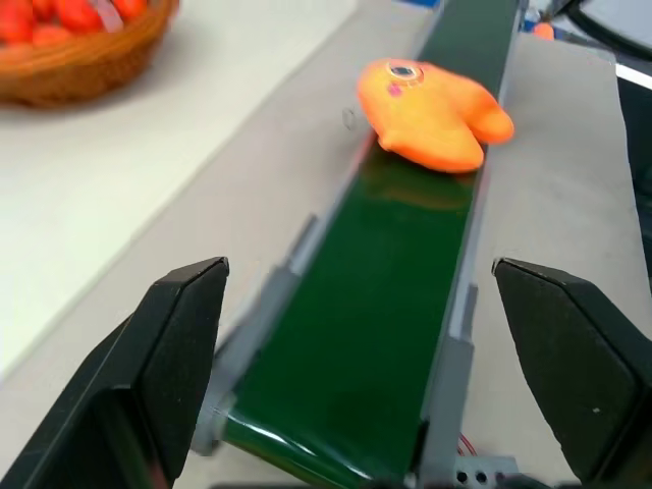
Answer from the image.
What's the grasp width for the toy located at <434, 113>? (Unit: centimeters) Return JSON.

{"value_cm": 10.7}

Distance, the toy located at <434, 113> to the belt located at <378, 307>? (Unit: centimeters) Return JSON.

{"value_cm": 13.8}

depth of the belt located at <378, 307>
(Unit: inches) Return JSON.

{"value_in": 7.6}

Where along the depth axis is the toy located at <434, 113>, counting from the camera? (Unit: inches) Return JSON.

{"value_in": 10.1}

